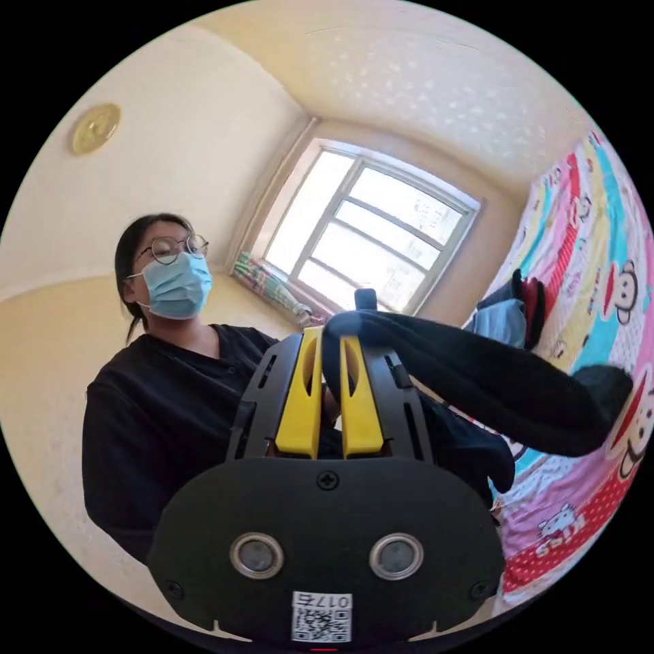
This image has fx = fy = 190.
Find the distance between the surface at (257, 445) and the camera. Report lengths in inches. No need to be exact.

From the lens, the surface at (257, 445) is about 2 in away.

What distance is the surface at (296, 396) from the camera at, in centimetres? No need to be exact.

The z-distance from the camera to the surface at (296, 396) is 7 cm.

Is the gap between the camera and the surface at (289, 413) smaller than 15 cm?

yes

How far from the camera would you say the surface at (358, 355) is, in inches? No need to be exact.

From the lens, the surface at (358, 355) is about 4 in away.

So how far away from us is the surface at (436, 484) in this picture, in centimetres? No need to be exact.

Along the camera's viewing axis, the surface at (436, 484) is 4 cm out.

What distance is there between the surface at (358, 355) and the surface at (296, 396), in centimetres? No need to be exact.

distance from the surface at (358, 355) to the surface at (296, 396) is roughly 4 cm

